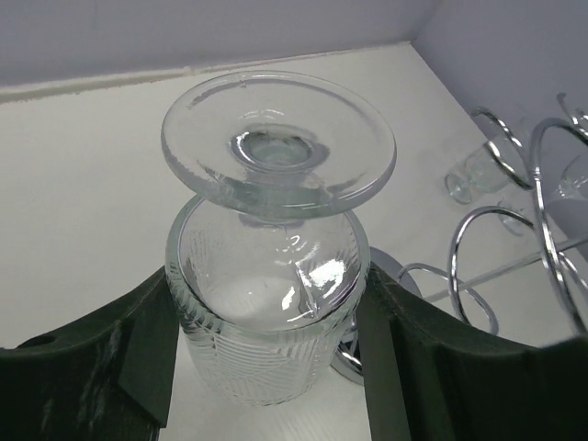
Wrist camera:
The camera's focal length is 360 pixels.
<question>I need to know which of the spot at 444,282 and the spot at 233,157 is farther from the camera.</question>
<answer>The spot at 444,282.</answer>
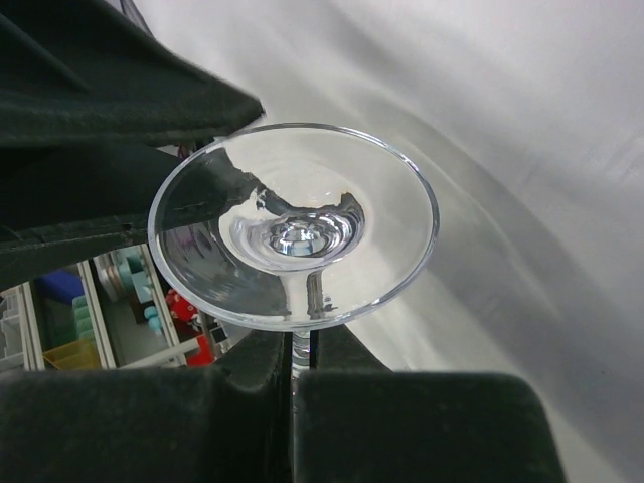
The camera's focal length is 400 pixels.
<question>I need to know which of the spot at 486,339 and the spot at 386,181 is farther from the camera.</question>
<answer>The spot at 486,339.</answer>
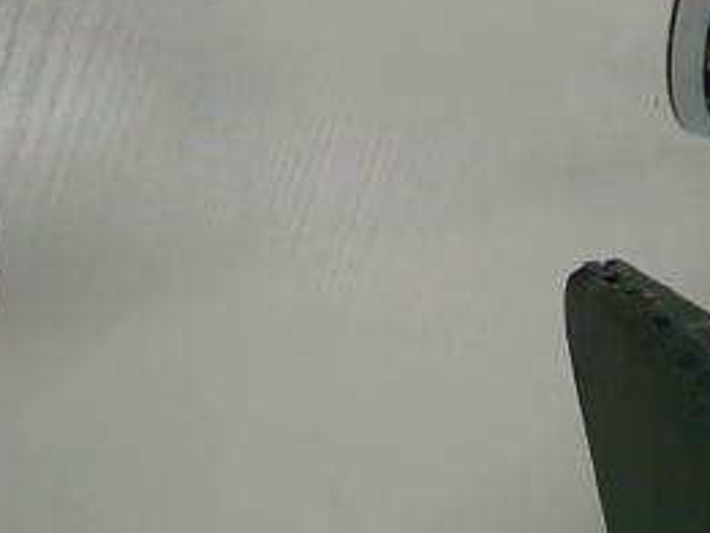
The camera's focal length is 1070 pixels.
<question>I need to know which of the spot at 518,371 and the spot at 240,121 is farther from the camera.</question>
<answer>The spot at 518,371.</answer>
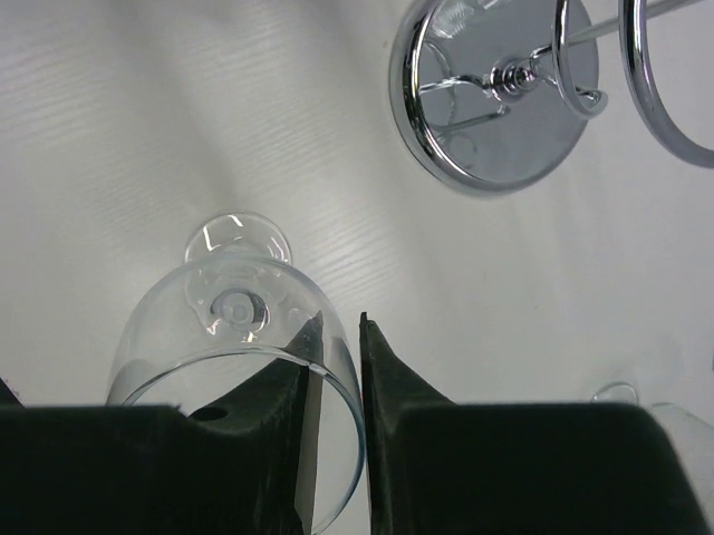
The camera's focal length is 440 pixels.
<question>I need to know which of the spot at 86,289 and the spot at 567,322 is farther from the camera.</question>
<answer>The spot at 567,322.</answer>
